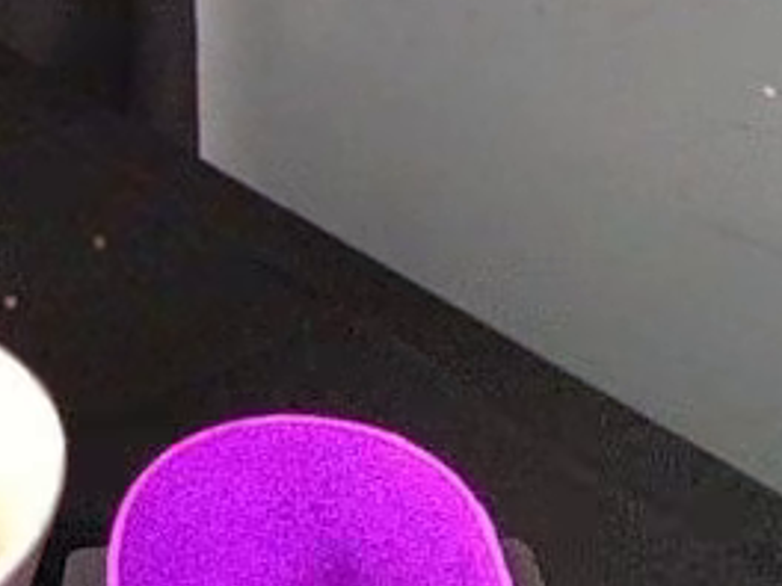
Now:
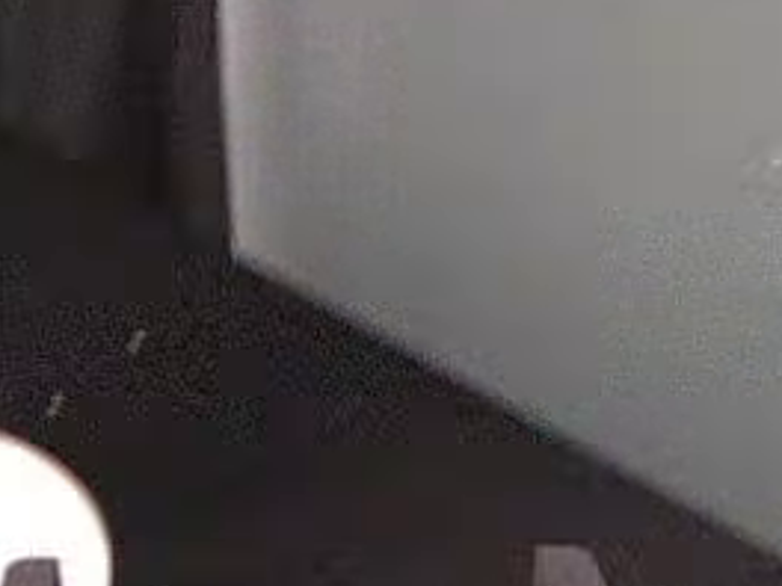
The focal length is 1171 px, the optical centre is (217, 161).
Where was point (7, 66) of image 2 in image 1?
out of view
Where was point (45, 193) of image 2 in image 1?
[8, 91]
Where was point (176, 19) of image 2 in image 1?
out of view
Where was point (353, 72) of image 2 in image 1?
out of view
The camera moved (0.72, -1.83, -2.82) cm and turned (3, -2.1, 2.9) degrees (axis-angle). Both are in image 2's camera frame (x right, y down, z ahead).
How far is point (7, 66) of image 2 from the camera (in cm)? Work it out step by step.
Match in image 1: out of view, so can't triangulate
Estimated depth ~ 100.8 cm
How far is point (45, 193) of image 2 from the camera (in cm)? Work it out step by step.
Match in image 1: (8, 91)
Lens distortion: small
With the camera's turn undone = (8, 91) rotated by (-3, 2.1, -2.9) degrees = (51, 162)
Disparity in y = 162 - 193 = -31 px
Pixels from centre = 162 - 161 = 1 px
Depth = (focal length * move down - pixels from centre * move ahead) / disparity = (1171 * (-1.83) - 1 * (-2.82)) / (-31) = (-2142.93 - (-2.82)) / (-31) = -2140.11 / (-31) = 69.0 cm
